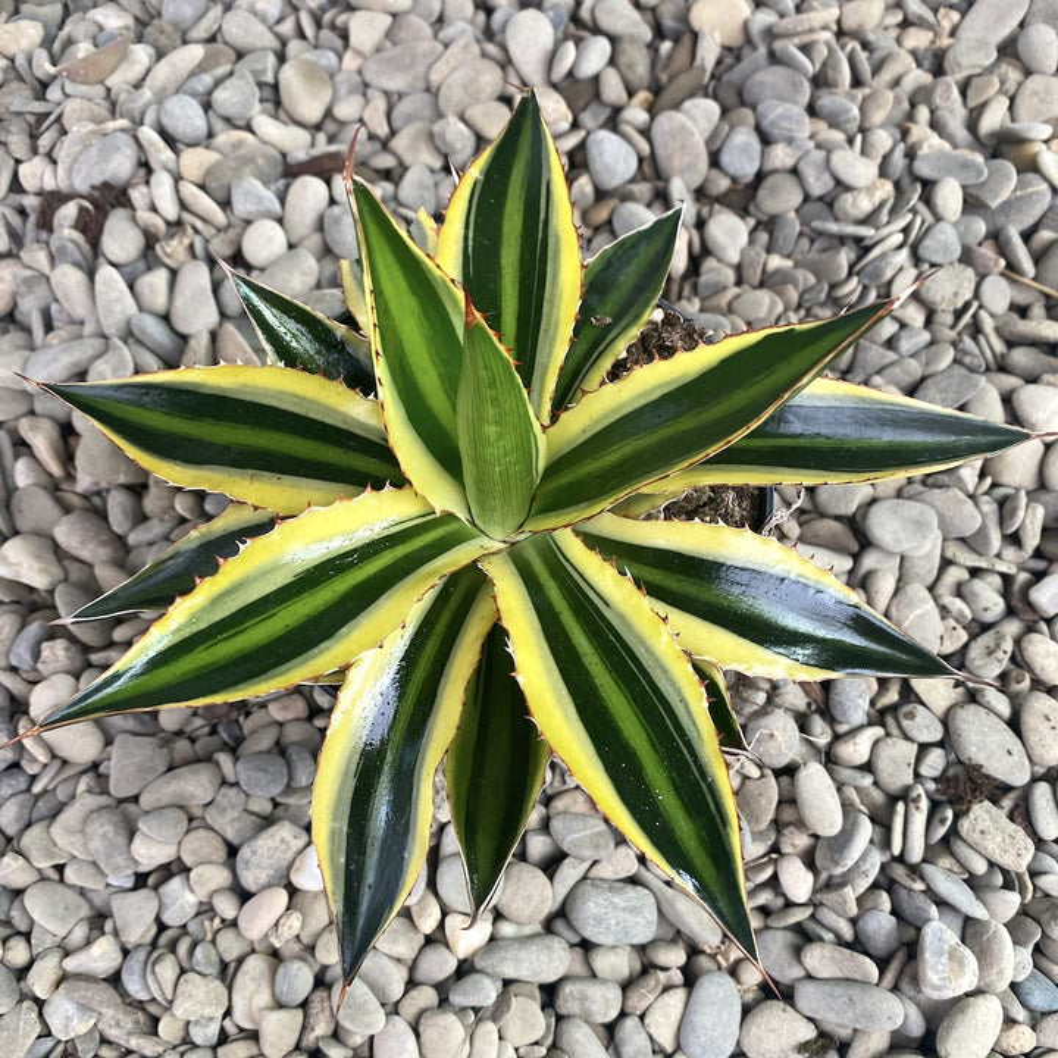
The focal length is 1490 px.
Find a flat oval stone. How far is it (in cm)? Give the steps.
Position in the image: (850, 1004)
Opposite edges: (794, 992), (902, 1014)
Span in the image = sqrt((902 - 794)**2 + (1014 - 992)**2) = 110 px
Real span ~ 4.1 cm
Distance = focal length * real span / span in the image = 1490 * 4.1 / 110 = 55.5 cm
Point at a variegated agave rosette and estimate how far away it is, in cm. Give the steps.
Position in the image: (500, 535)
Opposite edges: (74, 616), (1021, 440)
Span in the image = sqrt((1021 - 74)**2 + (616 - 440)**2) = 963 px
Real span ~ 27.6 cm
Distance = focal length * real span / span in the image = 1490 * 27.6 / 963 = 42.7 cm
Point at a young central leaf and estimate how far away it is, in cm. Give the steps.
Position in the image: (494, 432)
Opposite edges: (468, 297), (509, 535)
Span in the image = sqrt((509 - 468)**2 + (535 - 297)**2) = 242 px
Real span ~ 6.6 cm
Distance = focal length * real span / span in the image = 1490 * 6.6 / 242 = 40.6 cm
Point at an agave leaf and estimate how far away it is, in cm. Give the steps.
Position in the image: (285, 609)
Opposite edges: (34, 732), (457, 520)
Span in the image = sqrt((457 - 34)**2 + (732 - 520)**2) = 473 px
Real span ~ 12.8 cm
Distance = focal length * real span / span in the image = 1490 * 12.8 / 473 = 40.3 cm
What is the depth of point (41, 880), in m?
0.570
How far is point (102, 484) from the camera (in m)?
0.618
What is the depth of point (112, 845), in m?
0.563
